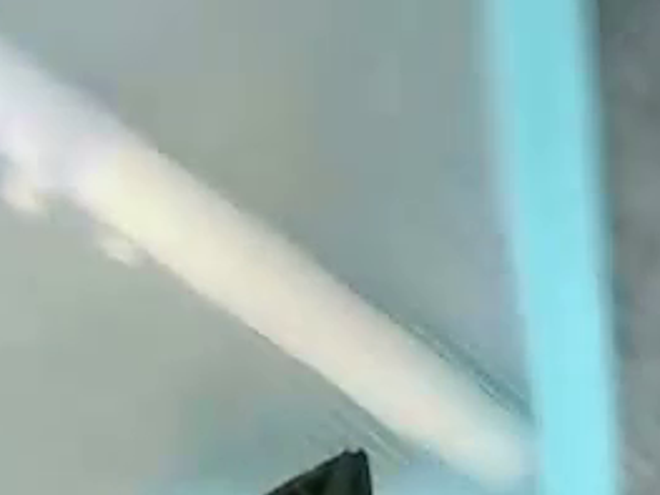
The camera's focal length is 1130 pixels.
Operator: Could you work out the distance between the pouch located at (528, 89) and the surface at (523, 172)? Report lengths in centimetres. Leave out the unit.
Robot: 1.1
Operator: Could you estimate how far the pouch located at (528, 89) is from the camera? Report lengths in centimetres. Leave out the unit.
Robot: 14.9
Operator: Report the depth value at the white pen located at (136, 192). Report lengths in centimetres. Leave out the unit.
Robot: 15.5
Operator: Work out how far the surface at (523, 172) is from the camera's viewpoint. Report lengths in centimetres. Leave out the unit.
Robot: 15.1
